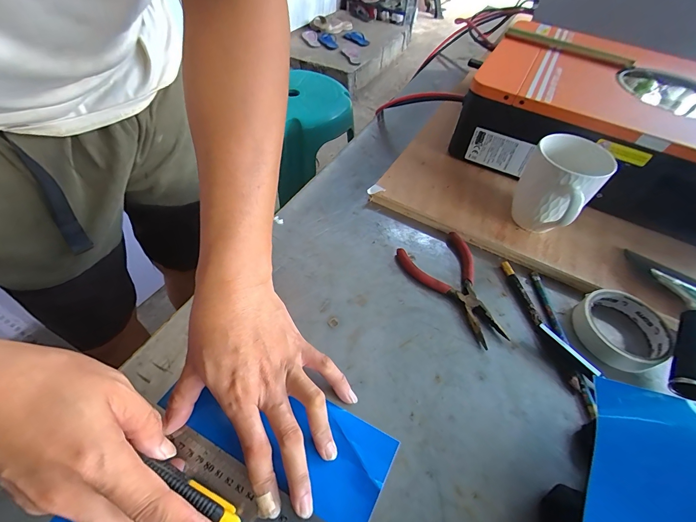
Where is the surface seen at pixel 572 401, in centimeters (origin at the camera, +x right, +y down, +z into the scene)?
(21.5, 13.4, 31.6)

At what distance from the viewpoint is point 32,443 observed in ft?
0.587

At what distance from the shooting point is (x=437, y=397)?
309mm

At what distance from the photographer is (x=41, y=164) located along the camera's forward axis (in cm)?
38.2

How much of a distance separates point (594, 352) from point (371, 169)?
36.4 cm

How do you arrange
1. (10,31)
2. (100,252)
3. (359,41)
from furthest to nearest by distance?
(359,41), (100,252), (10,31)

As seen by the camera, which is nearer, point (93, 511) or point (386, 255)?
point (93, 511)

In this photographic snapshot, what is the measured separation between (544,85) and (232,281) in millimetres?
476

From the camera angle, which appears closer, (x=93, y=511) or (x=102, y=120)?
(x=93, y=511)

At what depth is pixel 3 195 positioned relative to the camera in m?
0.384

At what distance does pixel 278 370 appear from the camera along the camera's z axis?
0.271 m

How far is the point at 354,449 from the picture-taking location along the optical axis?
0.278 metres

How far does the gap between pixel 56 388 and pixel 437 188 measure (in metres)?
0.436

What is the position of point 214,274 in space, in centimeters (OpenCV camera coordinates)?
(-10.4, 1.1, 25.8)

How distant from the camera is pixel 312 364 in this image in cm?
29.2

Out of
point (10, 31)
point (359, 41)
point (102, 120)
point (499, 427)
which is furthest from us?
point (359, 41)

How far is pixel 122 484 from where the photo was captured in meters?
0.189

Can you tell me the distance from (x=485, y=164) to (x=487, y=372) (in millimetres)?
324

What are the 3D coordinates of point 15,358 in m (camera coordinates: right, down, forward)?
(-0.195, 0.057, 0.194)

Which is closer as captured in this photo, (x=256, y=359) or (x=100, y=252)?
(x=256, y=359)

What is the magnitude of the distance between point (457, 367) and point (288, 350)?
0.169 m

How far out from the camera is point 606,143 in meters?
0.396

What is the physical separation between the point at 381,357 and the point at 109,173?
41.6cm
